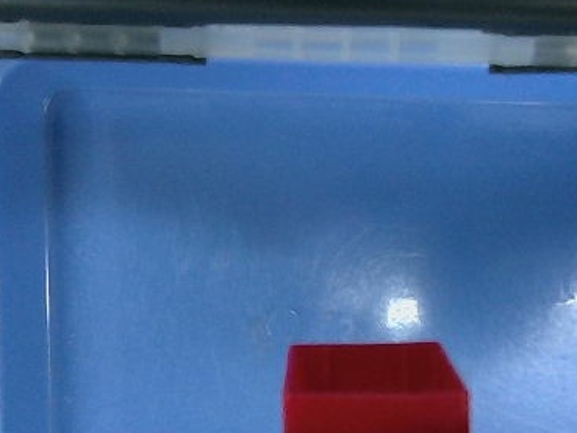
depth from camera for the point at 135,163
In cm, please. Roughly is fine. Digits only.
34
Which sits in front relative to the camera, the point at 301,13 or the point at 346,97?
point at 301,13
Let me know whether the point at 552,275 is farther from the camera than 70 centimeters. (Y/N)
N
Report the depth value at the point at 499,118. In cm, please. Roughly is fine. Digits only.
32
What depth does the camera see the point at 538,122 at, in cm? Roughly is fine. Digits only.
32
